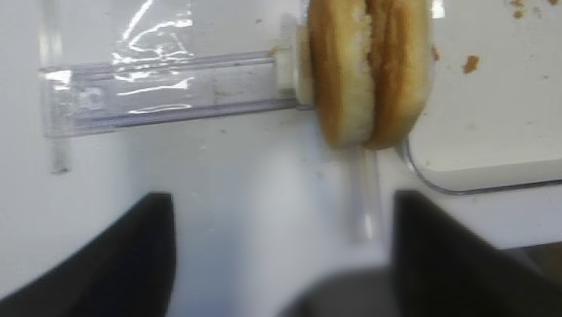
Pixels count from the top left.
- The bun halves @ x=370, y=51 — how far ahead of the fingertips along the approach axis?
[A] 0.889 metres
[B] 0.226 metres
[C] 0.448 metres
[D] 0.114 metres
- D
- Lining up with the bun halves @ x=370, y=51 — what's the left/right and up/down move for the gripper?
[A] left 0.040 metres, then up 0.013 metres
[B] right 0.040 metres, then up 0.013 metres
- B
